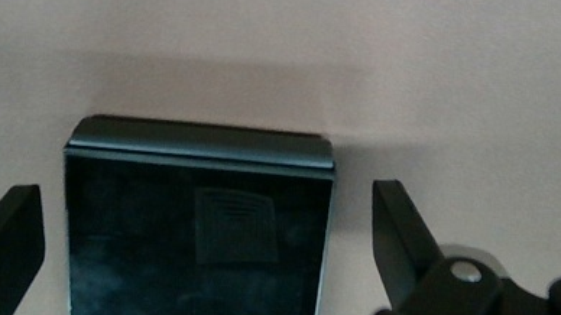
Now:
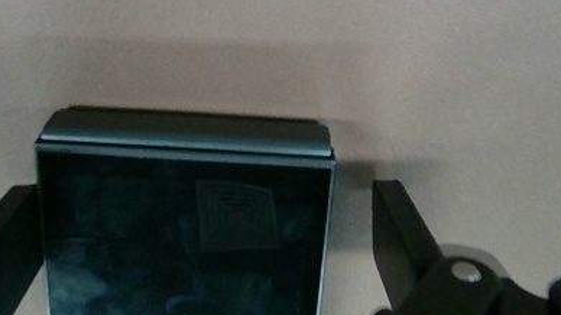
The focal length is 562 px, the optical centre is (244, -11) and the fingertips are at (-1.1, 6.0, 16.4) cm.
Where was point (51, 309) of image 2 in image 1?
[71, 301]
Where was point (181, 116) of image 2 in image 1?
[196, 127]
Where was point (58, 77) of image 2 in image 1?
[85, 88]
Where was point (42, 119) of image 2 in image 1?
[70, 125]
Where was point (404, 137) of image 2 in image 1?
[402, 144]
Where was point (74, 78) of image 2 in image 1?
[100, 89]
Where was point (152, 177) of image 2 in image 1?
[169, 182]
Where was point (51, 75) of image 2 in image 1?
[79, 86]
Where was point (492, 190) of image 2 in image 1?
[485, 195]
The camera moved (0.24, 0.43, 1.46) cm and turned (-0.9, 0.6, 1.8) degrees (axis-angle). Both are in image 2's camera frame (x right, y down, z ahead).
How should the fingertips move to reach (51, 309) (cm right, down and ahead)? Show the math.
In image 1: (71, 301)
Lens distortion: small
With the camera's turn undone = (71, 301) rotated by (0.9, -0.6, -1.8) degrees = (76, 296)
Disparity in x = 76 - 51 = 25 px
Pixels from centre = 76 - 244 = -168 px
Depth = (focal length · move right - pixels from centre · move ahead) / disparity = (562 · 0.24 - (-168) · 1.46) / 25 = (134.88 - (-245.28)) / 25 = 380.16 / 25 = 15.2 cm
Right of the camera ≈ -5.3 cm
Down from the camera ≈ 8.8 cm
From the fingertips = (right, down, depth) - fingertips = (-5.3, 8.8, 15.2) - (-1.1, 6.0, 16.4) = (-4.2, 2.8, -1.2) cm
If I closed now, would that point be between the fingertips? no
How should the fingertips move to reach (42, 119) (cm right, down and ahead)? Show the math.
In image 1: (70, 125)
Lens distortion: small
With the camera's turn undone = (70, 125) rotated by (0.9, -0.6, -1.8) degrees = (68, 122)
Disparity in x = 68 - 42 = 26 px
Pixels from centre = 68 - 244 = -176 px
Depth = (focal length · move right - pixels from centre · move ahead) / disparity = (562 · 0.24 - (-176) · 1.46) / 26 = (134.88 - (-256.96)) / 26 = 391.84 / 26 = 15.1 cm
Right of the camera = (x - centre x) · depth / focal length = (42 - 244) · 15.1 / 562 = -5.4 cm
Down from the camera = (y - centre y) · depth / focal length = (119 - (-11)) · 15.1 / 562 = 3.5 cm
From the fingertips = (right, down, depth) - fingertips = (-5.4, 3.5, 15.1) - (-1.1, 6.0, 16.4) = (-4.3, -2.5, -1.3) cm
If I closed now, would that point be between the fingertips? no
